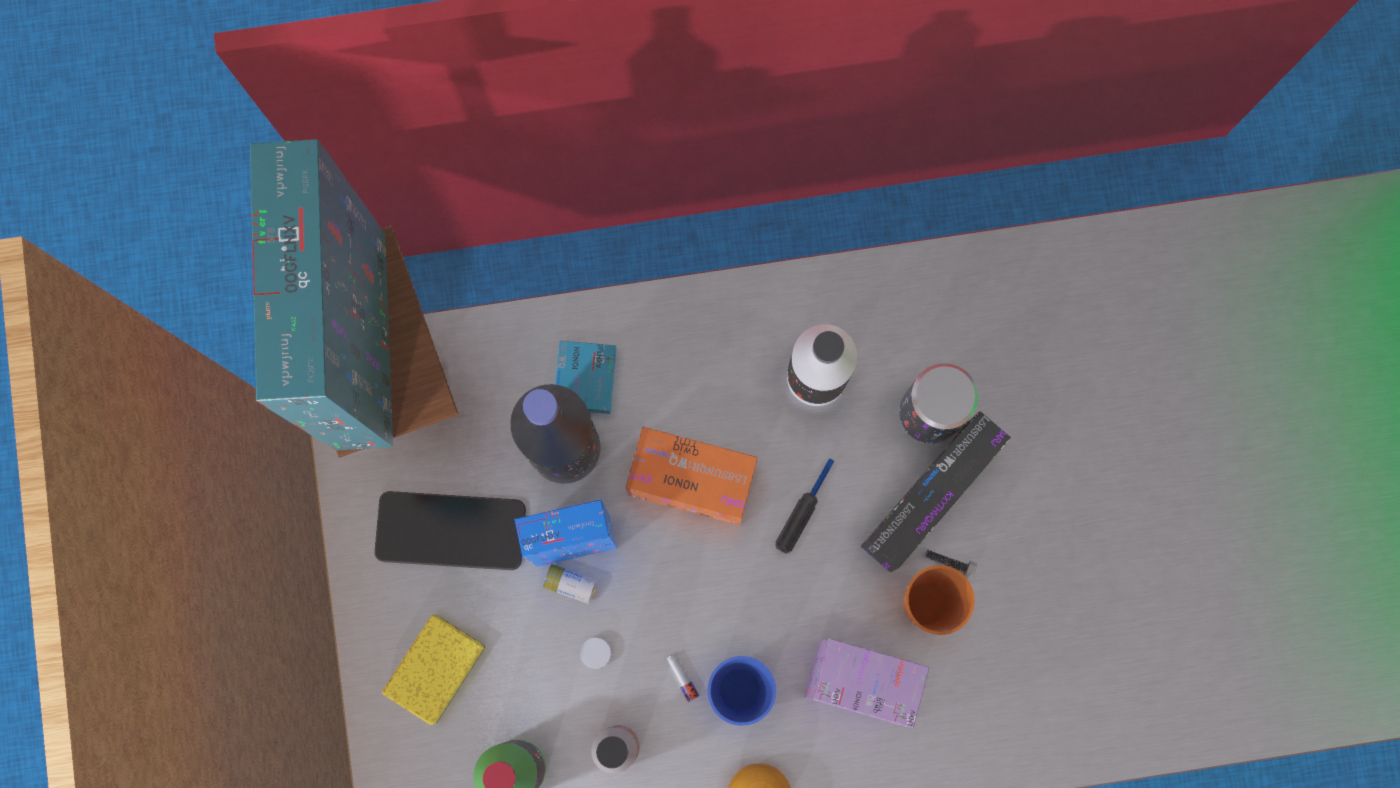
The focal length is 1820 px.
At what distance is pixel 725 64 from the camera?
204.3 cm

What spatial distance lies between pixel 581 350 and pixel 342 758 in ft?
2.770

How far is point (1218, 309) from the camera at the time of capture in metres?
1.935

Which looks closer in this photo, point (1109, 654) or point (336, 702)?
point (1109, 654)

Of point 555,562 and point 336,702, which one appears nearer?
point 555,562

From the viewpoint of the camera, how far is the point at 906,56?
2.111 m

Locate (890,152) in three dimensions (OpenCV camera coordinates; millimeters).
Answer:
(263, -333, 2512)

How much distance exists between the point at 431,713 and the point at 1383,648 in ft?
3.215

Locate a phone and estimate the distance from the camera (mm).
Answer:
(448, 530), 1890 mm

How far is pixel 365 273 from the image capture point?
156.9cm

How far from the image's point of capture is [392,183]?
230.1 centimetres

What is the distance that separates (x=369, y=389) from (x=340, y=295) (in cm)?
13.1

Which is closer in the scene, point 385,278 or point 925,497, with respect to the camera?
point 385,278

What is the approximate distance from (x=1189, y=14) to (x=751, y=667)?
928mm

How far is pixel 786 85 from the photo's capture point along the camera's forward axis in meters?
2.150

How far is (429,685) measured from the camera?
184.3cm

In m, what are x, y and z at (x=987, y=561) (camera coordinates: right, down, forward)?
(0.299, 0.174, 1.894)

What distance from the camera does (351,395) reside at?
4.813 feet
